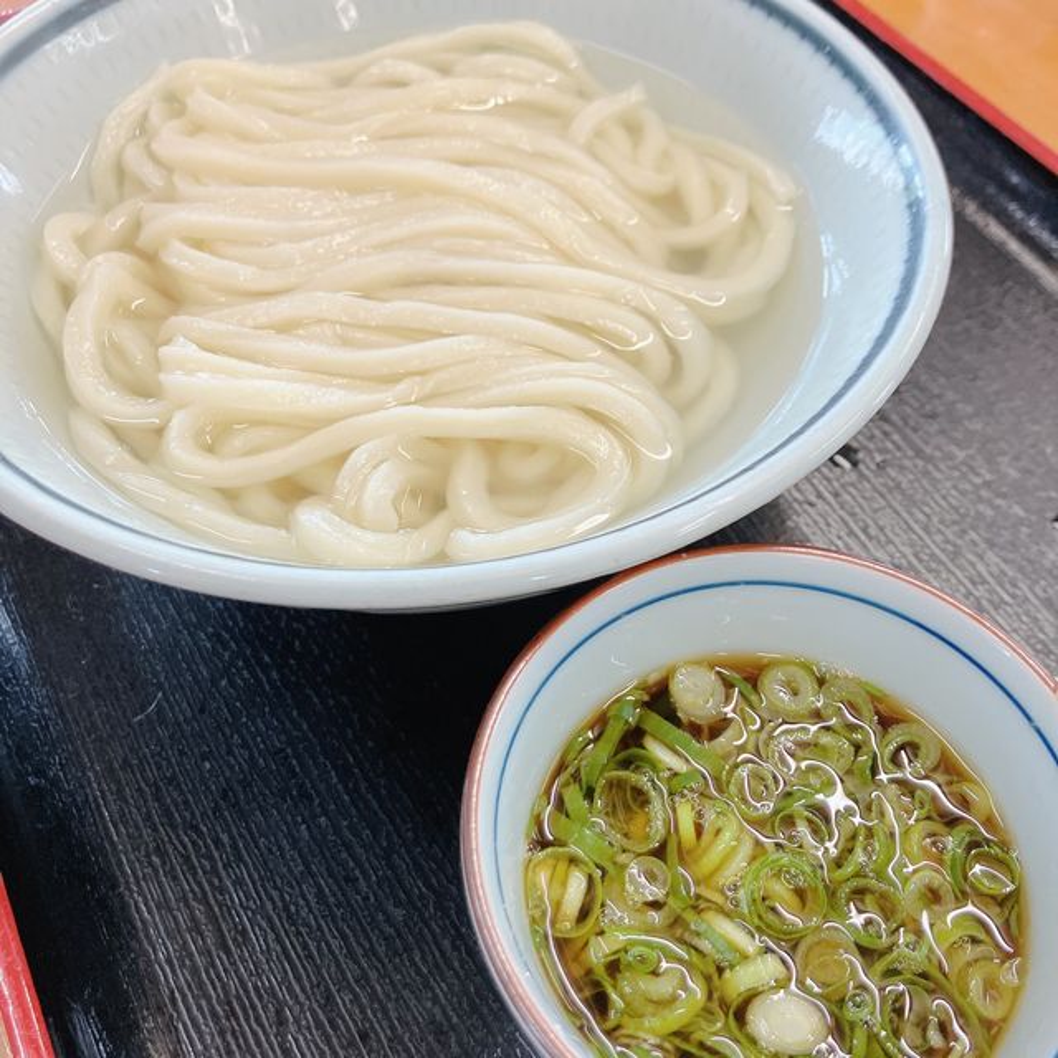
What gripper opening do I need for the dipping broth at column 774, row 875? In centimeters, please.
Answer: 8.5 cm.
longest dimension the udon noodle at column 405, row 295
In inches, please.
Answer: 6.3 in.
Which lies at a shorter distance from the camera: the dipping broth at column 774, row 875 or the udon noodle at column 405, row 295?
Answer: The dipping broth.
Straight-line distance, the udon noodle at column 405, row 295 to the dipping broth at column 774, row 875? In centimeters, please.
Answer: 15.1 cm.
